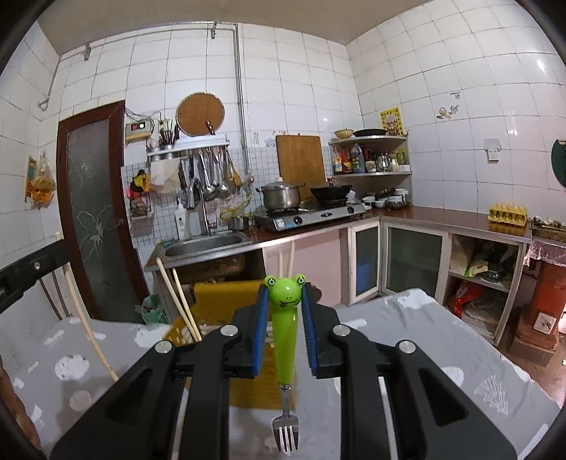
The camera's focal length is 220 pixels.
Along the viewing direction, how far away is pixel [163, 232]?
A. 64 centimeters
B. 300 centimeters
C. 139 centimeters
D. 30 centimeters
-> C.
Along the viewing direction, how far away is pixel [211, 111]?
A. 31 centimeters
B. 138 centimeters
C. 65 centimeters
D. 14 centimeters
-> B.
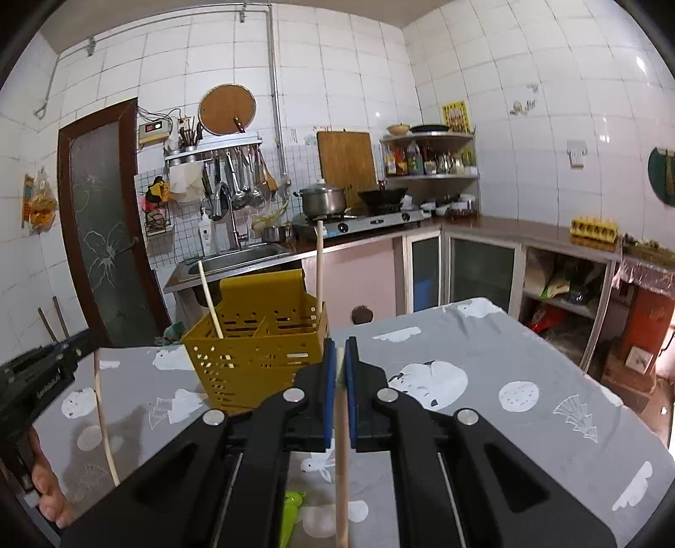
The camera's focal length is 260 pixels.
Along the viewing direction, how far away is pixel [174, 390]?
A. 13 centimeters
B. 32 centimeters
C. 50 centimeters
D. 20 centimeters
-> B.
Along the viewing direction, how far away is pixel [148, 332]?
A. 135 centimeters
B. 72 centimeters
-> A.
